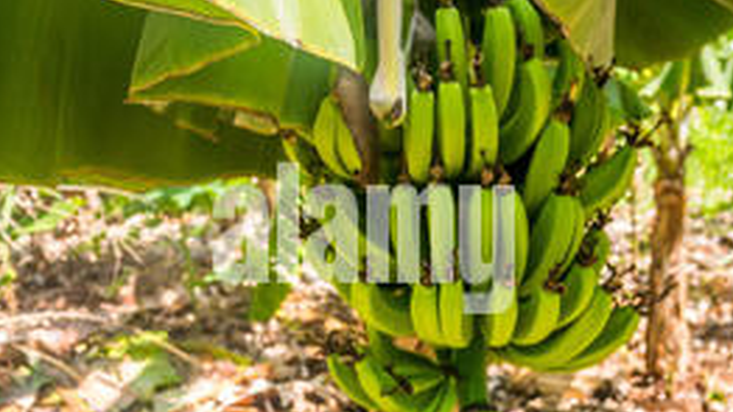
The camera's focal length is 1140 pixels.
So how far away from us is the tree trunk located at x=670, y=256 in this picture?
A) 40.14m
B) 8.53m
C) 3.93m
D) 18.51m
C) 3.93m

